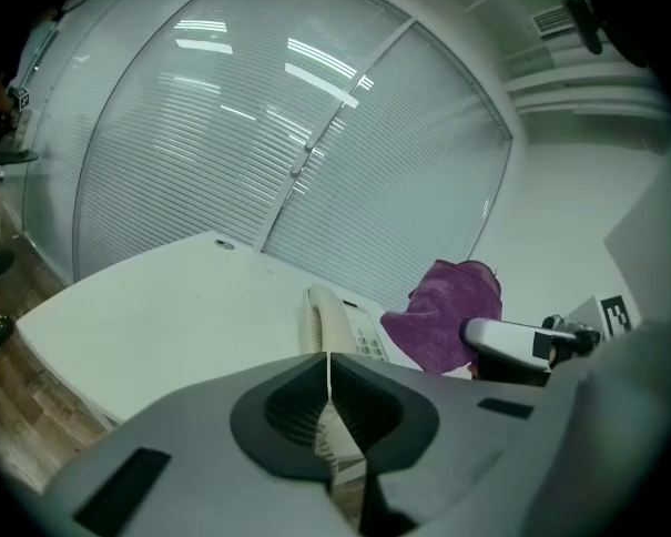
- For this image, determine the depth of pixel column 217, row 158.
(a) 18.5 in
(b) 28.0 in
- (a) 18.5 in
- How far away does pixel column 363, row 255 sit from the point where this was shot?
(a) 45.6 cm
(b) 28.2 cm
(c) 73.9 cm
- (c) 73.9 cm
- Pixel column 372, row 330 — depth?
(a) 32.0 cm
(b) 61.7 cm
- (a) 32.0 cm
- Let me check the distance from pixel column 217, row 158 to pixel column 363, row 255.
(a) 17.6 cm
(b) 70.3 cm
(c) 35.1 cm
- (b) 70.3 cm
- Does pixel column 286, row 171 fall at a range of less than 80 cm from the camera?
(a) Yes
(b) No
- (a) Yes
